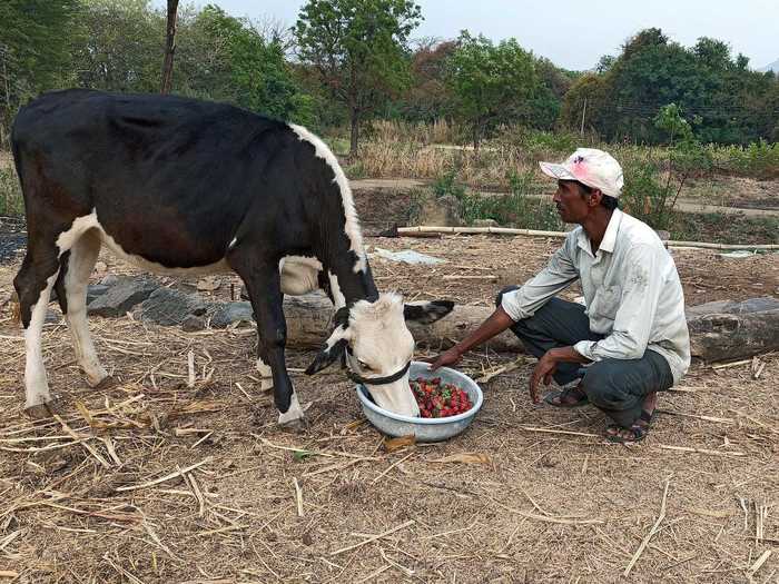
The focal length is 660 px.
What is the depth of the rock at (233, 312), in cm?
537.5
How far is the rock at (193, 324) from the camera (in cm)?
531.6
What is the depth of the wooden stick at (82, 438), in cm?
354.5
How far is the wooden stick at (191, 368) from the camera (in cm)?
447.1
